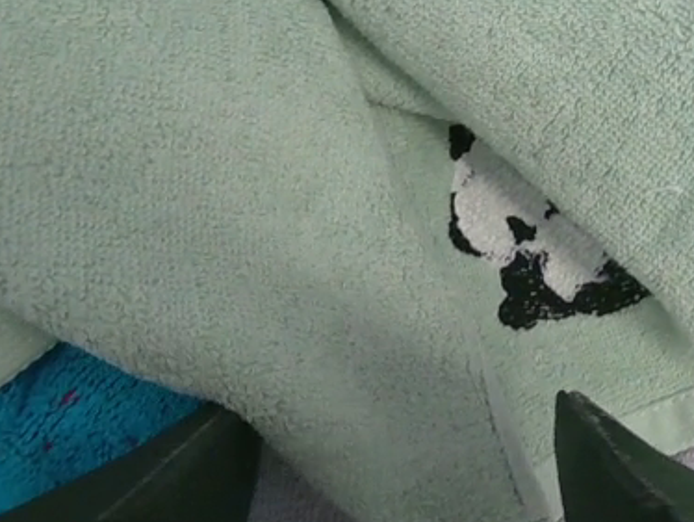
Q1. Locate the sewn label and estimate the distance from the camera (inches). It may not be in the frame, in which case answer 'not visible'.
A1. not visible

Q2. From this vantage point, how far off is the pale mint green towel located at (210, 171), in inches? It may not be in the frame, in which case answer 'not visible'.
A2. Roughly 5.7in

